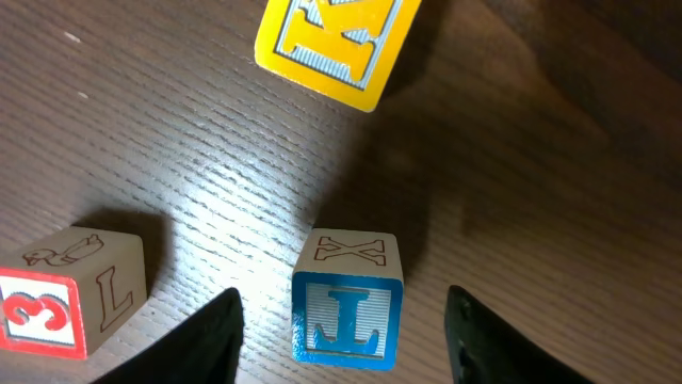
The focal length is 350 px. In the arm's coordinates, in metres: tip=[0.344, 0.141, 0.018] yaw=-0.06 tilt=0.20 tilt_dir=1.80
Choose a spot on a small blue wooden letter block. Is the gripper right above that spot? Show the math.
Small blue wooden letter block: pixel (346, 289)
Spot straight below the gripper: (337, 317)
Offset right in the picture ≈ 0.002 m
Offset up in the picture ≈ 0.009 m
Picture right, in the arm's axes = (cos(yaw), sin(yaw)) = (cos(-0.06), sin(-0.06)) = (0.998, -0.060)
Picture up, in the arm's axes = (-sin(yaw), cos(yaw)) = (0.060, 0.998)
Move = offset right * picture right + offset up * picture up = 0.002 * (0.998, -0.060) + 0.009 * (0.060, 0.998) = (0.003, 0.009) m
New position = tip + move = (0.344, 0.141) + (0.003, 0.009) = (0.347, 0.150) m
Distance to move = sqrt(0.003^2 + 0.009^2) = 0.009 m
Lined up (within 0.02 m)? 0.009 < 0.02, so yes
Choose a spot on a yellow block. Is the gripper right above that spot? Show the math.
Yellow block: pixel (327, 41)
Spot straight below the gripper: (337, 317)
Offset right in the picture ≈ -0.002 m
Offset up in the picture ≈ 0.070 m
Picture right, in the arm's axes = (cos(yaw), sin(yaw)) = (cos(-0.06), sin(-0.06)) = (0.998, -0.060)
Picture up, in the arm's axes = (-sin(yaw), cos(yaw)) = (0.060, 0.998)
Move = offset right * picture right + offset up * picture up = -0.002 * (0.998, -0.060) + 0.070 * (0.060, 0.998) = (0.002, 0.070) m
New position = tip + move = (0.344, 0.141) + (0.002, 0.070) = (0.346, 0.211) m
Distance to move = sqrt(0.002^2 + 0.070^2) = 0.070 m
Lined up (within 0.02 m)? 0.070 >= 0.02, so no
